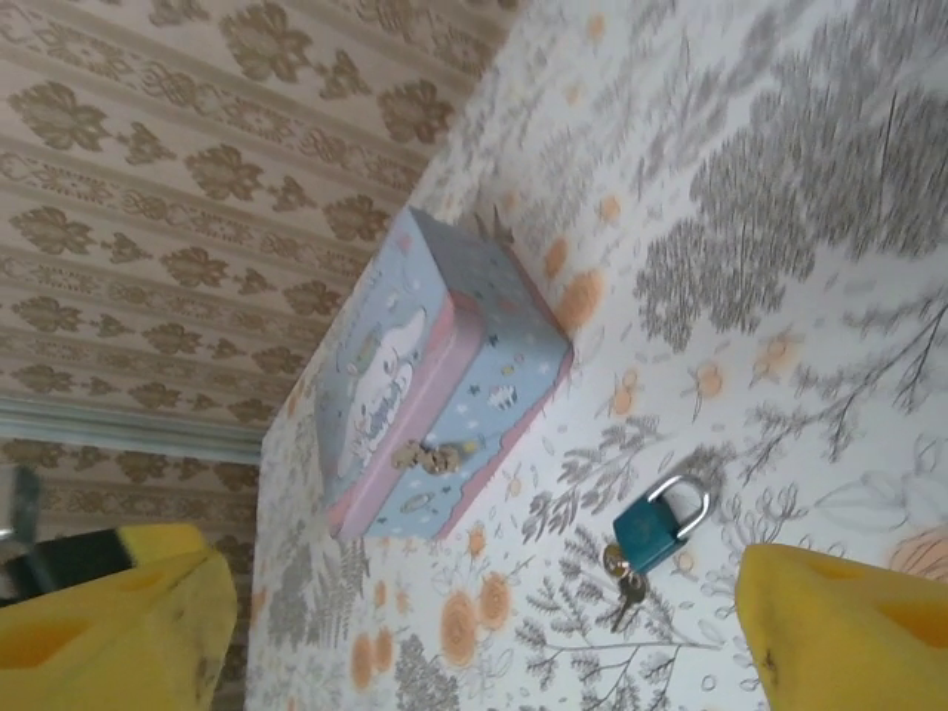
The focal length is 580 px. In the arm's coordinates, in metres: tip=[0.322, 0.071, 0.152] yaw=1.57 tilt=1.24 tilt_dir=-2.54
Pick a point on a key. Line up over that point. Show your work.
Key: pixel (630, 584)
Spot straight below the gripper: (917, 591)
Gap right in the picture ≈ -0.106 m
Gap up in the picture ≈ 0.010 m
Picture right, in the arm's axes = (cos(yaw), sin(yaw)) = (cos(1.57), sin(1.57)) = (0.001, 1.000)
Picture up, in the arm's axes = (-sin(yaw), cos(yaw)) = (-1.000, 0.001)
Move = gap right × picture right + gap up × picture up = -0.106 × (0.001, 1.000) + 0.010 × (-1.000, 0.001) = (-0.010, -0.106) m
Goal = tip + move = (0.322, 0.071) + (-0.010, -0.106) = (0.312, -0.035) m
Length of the move = √((-0.010)² + (-0.106)²) = 0.106 m
Lined up to begin with (within 0.02 m)? 0.106 ≥ 0.02, so no
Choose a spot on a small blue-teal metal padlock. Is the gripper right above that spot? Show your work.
Small blue-teal metal padlock: pixel (649, 533)
Spot straight below the gripper: (917, 591)
Gap right in the picture ≈ -0.082 m
Gap up in the picture ≈ 0.027 m
Picture right, in the arm's axes = (cos(yaw), sin(yaw)) = (cos(1.57), sin(1.57)) = (0.001, 1.000)
Picture up, in the arm's axes = (-sin(yaw), cos(yaw)) = (-1.000, 0.001)
Move = gap right × picture right + gap up × picture up = -0.082 × (0.001, 1.000) + 0.027 × (-1.000, 0.001) = (-0.027, -0.082) m
Goal = tip + move = (0.322, 0.071) + (-0.027, -0.082) = (0.295, -0.011) m
Length of the move = √((-0.027)² + (-0.082)²) = 0.086 m
Lined up (within 0.02 m)? 0.086 ≥ 0.02, so no
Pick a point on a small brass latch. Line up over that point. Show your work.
Small brass latch: pixel (439, 459)
Spot straight below the gripper: (917, 591)
Gap right in the picture ≈ -0.191 m
Gap up in the picture ≈ 0.079 m
Picture right, in the arm's axes = (cos(yaw), sin(yaw)) = (cos(1.57), sin(1.57)) = (0.001, 1.000)
Picture up, in the arm's axes = (-sin(yaw), cos(yaw)) = (-1.000, 0.001)
Move = gap right × picture right + gap up × picture up = -0.191 × (0.001, 1.000) + 0.079 × (-1.000, 0.001) = (-0.079, -0.191) m
Goal = tip + move = (0.322, 0.071) + (-0.079, -0.191) = (0.243, -0.120) m
Length of the move = √((-0.079)² + (-0.191)²) = 0.207 m
Lined up to begin with (within 0.02 m)? 0.207 ≥ 0.02, so no
